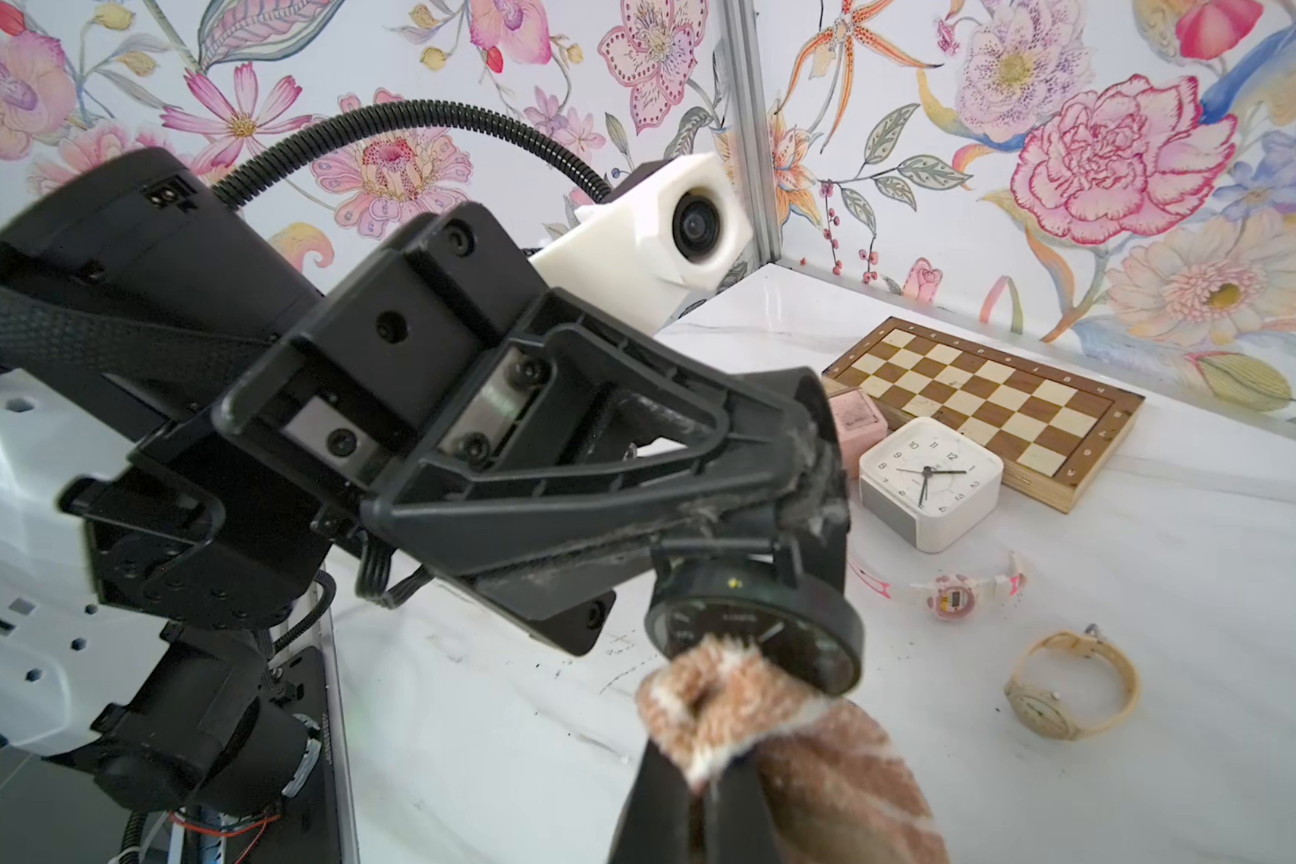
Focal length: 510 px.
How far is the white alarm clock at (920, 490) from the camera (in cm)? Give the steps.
Actual size ≈ 9.7 cm
Edge pixels: (891, 528), (963, 436)
Size in pixels = √((963 − 891)² + (528 − 436)²) = 117 px
Depth = focal length × actual size / size in pixels = 510 × 9.7 / 117 = 42.3 cm
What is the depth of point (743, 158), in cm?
78.3
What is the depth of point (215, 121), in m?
0.462
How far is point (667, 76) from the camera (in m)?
0.678
